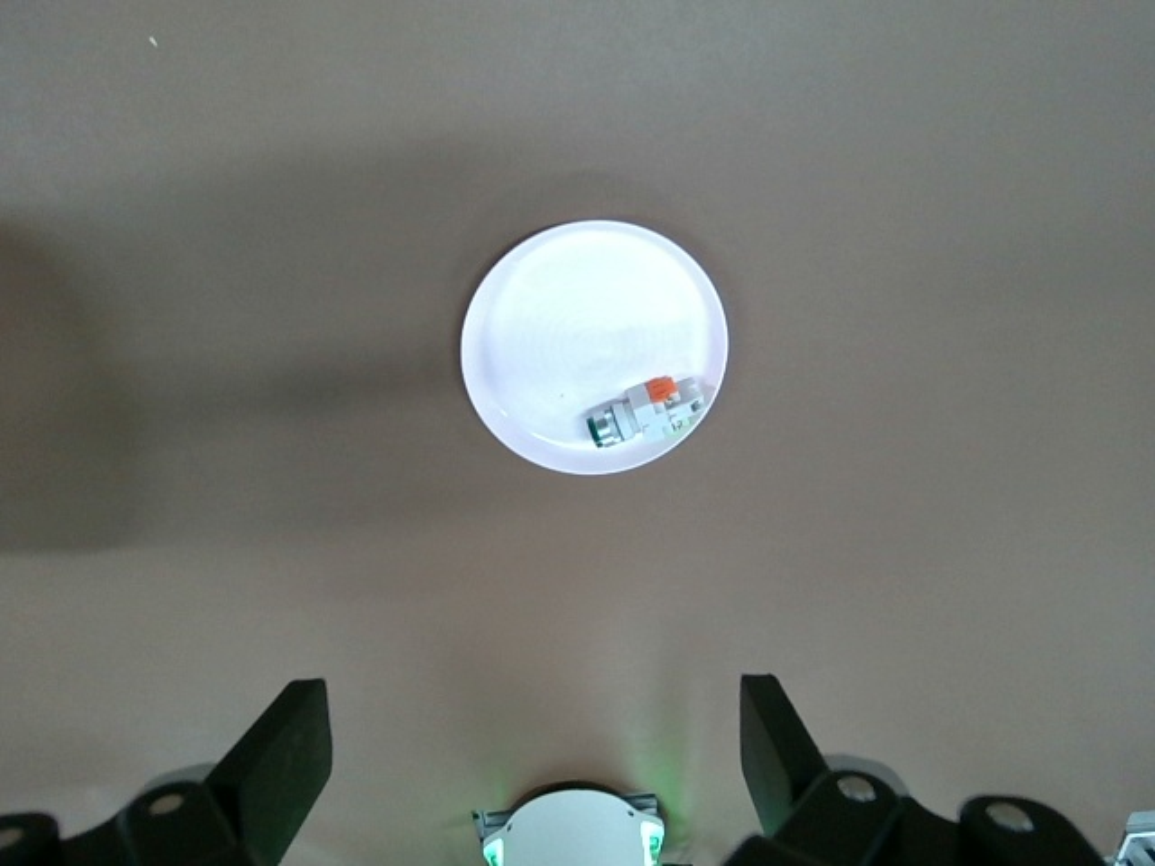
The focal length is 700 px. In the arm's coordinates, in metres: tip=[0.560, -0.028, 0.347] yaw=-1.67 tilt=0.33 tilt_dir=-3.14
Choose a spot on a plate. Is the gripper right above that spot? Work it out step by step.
Plate: pixel (596, 307)
Going straight down, the gripper lands at: (542, 303)
Error right in the picture ≈ 0.037 m
Error up in the picture ≈ -0.003 m
Picture right, in the arm's axes = (cos(yaw), sin(yaw)) = (cos(-1.67), sin(-1.67)) = (-0.099, -0.995)
Picture up, in the arm's axes = (-sin(yaw), cos(yaw)) = (0.995, -0.099)
Move = error right · picture right + error up · picture up = 0.037 · (-0.099, -0.995) + (-0.003) · (0.995, -0.099) = (-0.007, -0.037) m
New position = tip + move = (0.560, -0.028) + (-0.007, -0.037) = (0.553, -0.065) m
Distance to move = √((-0.007)² + (-0.037)²) = 0.038 m
Lined up (within 0.02 m)? 0.038 ≥ 0.02, so no
